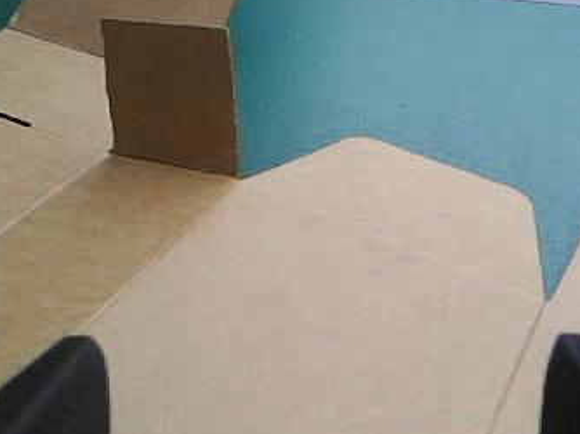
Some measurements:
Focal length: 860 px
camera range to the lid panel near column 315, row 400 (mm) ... 383
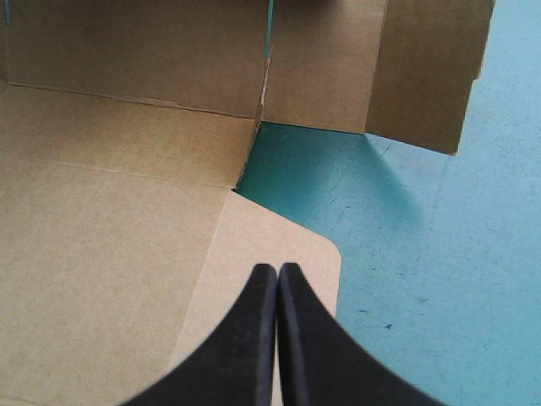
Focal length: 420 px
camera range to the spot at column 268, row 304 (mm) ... 94
